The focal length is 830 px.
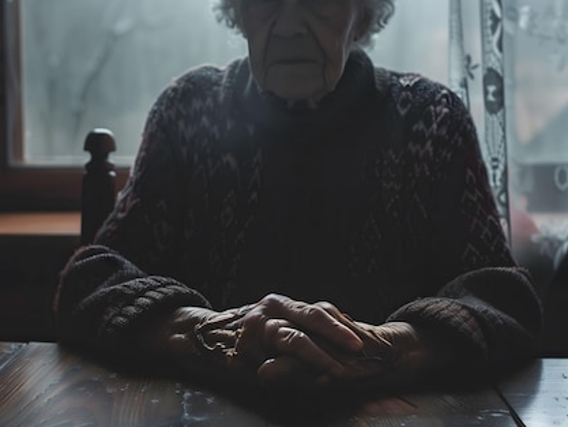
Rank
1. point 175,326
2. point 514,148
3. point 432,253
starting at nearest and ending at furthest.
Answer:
point 175,326 < point 432,253 < point 514,148

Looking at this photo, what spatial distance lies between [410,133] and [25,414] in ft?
2.47

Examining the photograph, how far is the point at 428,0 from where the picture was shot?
5.37 feet

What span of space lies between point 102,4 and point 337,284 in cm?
89

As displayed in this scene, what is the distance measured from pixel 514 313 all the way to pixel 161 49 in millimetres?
1034

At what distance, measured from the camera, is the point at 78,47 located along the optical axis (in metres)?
1.82

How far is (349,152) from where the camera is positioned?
1.31 m

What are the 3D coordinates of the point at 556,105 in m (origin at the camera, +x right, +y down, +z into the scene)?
(0.49, -0.19, 1.49)

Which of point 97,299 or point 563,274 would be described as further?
point 563,274

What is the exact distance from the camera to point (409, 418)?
78 centimetres

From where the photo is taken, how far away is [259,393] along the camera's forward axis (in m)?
0.85

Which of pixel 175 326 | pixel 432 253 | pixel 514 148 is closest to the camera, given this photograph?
pixel 175 326

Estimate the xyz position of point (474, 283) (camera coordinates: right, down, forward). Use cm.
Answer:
(25, 9, 109)

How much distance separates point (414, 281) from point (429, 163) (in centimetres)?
19

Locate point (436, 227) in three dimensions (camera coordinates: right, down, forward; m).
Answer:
(0.23, 0.02, 1.24)

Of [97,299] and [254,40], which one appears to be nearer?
[97,299]

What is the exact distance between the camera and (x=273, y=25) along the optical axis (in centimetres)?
124

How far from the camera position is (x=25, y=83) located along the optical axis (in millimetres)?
1835

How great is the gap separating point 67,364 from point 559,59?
101cm

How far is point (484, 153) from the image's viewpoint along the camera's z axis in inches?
56.2

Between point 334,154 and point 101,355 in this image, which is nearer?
point 101,355

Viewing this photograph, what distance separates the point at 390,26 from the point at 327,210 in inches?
20.6

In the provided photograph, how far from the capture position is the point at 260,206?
4.30 feet
